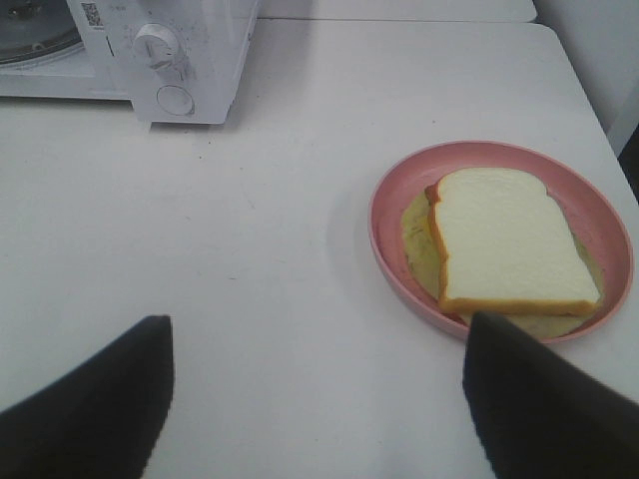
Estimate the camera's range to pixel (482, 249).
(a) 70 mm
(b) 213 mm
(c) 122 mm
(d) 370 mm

(d) 370 mm

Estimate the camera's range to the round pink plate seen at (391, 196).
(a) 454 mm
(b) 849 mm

(a) 454 mm

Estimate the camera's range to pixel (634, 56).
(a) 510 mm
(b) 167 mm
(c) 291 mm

(a) 510 mm

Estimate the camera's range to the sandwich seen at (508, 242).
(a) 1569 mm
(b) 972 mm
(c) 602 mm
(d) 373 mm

(d) 373 mm

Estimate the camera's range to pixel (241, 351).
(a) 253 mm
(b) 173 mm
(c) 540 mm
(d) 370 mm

(d) 370 mm

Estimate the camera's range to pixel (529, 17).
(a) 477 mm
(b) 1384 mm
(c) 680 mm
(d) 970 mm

(c) 680 mm

